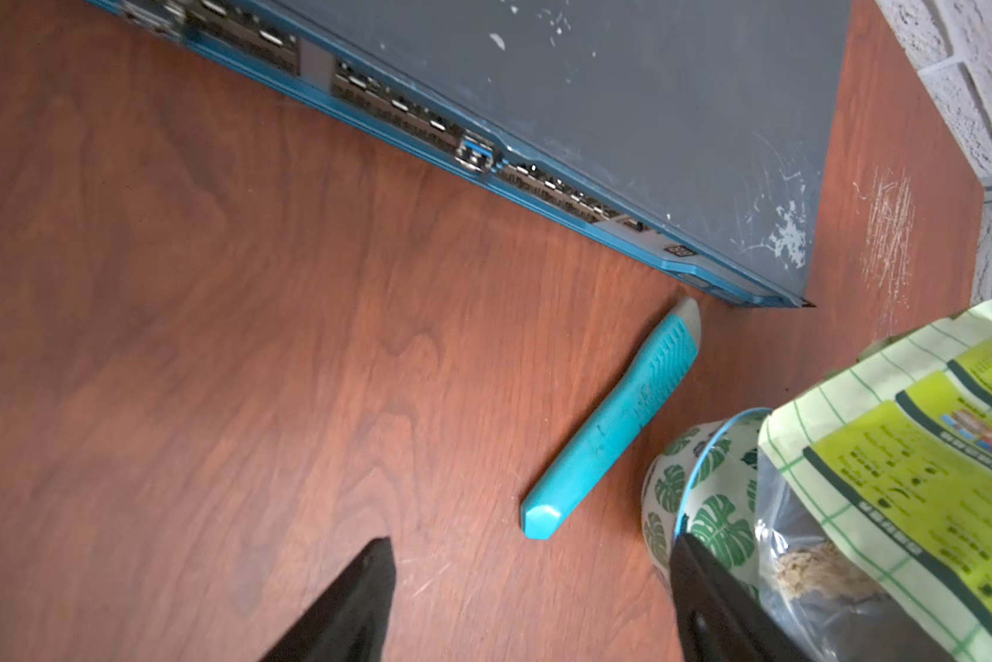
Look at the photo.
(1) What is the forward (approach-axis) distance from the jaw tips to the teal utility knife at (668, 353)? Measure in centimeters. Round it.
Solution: 13 centimeters
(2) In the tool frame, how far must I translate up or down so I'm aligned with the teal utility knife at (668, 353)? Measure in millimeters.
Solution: down by 29 millimeters
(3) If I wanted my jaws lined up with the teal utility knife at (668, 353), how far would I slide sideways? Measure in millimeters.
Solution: right by 76 millimeters
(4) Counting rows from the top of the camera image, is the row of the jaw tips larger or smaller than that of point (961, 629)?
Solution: smaller
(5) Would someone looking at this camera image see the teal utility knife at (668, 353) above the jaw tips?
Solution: yes
